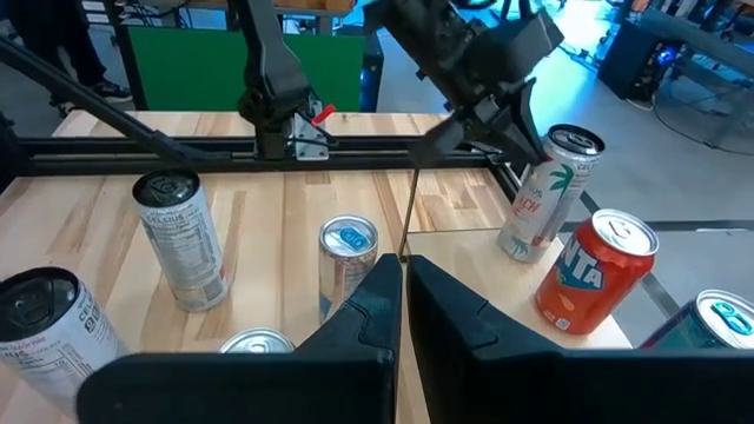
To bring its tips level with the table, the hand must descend 0.30 metres.
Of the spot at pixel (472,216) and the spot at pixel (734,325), the spot at pixel (472,216) is lower.
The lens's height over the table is 0.38 metres.
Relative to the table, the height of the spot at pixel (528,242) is 0.08 metres.
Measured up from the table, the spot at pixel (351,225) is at 0.13 metres.
